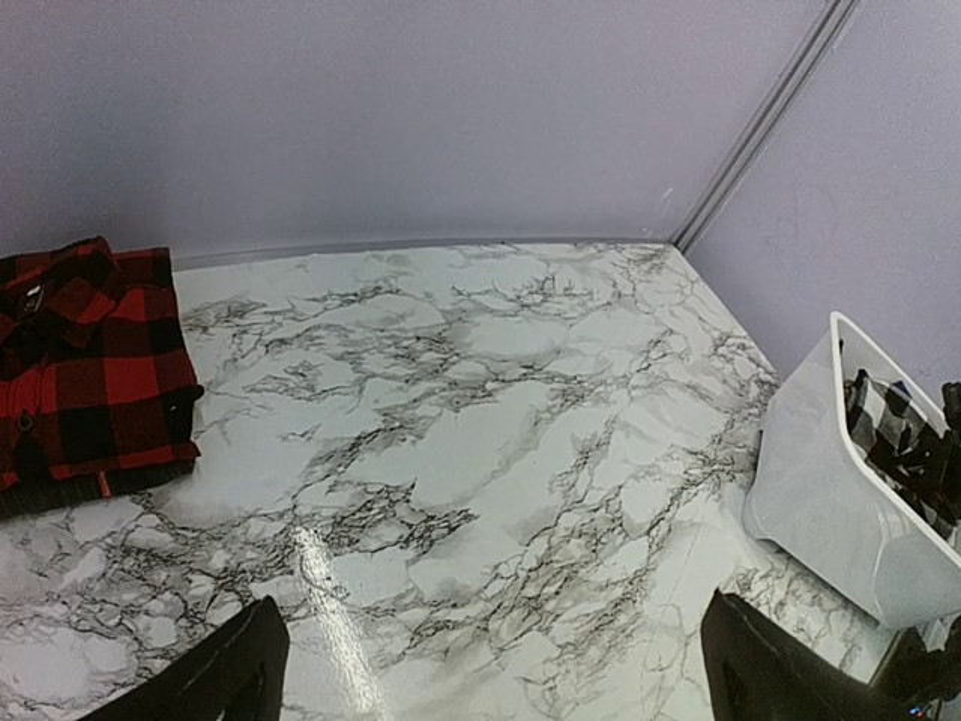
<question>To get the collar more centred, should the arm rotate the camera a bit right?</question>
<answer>no</answer>
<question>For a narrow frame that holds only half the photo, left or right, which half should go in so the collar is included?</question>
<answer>left</answer>
